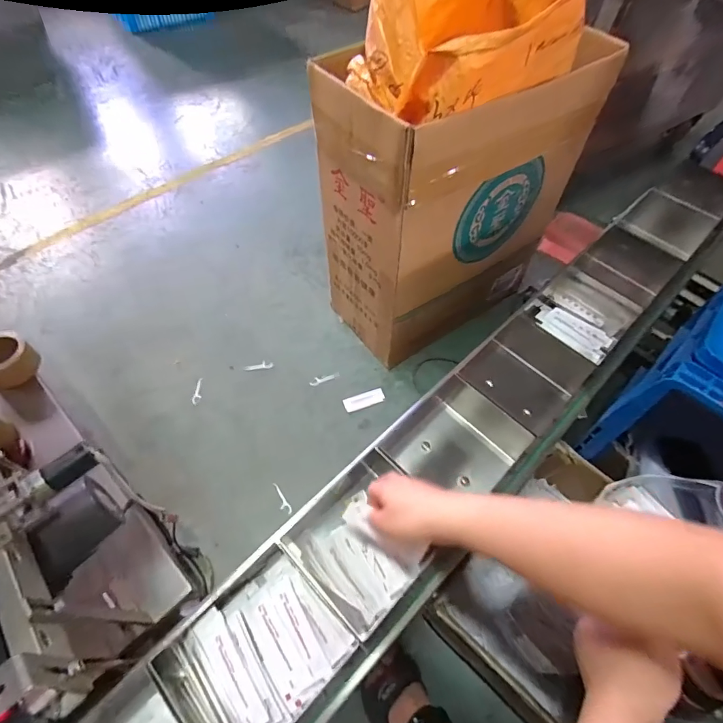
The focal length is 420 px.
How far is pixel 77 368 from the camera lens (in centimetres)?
104.2

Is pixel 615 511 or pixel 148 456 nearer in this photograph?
pixel 615 511

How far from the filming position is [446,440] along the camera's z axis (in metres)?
0.677

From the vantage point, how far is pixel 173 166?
158.8 centimetres

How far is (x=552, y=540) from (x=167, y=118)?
7.121 feet

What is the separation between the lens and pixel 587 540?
1.042 ft

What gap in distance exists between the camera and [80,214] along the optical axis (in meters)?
1.437

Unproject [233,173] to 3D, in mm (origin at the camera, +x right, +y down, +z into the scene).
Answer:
(-466, -685, 1545)

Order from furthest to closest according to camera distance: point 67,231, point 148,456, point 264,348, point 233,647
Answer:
point 67,231 > point 264,348 > point 148,456 > point 233,647

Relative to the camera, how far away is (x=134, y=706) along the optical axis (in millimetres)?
424

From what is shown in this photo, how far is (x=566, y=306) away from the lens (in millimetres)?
756

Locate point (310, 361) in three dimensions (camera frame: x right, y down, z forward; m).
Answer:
(-0.125, 0.001, 1.042)

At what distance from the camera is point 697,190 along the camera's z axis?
105.4 cm

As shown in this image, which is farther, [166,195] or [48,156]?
[48,156]

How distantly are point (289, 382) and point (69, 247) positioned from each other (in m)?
0.896

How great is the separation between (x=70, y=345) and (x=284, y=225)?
0.697 m

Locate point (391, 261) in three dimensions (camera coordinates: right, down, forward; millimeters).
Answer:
(54, -182, 771)

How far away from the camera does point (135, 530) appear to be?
2.269ft

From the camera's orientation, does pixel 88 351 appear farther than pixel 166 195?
No

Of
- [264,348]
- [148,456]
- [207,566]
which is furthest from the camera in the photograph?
[264,348]

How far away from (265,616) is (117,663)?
0.325 metres

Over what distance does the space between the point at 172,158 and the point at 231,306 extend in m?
0.880

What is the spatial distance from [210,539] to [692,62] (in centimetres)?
232.1
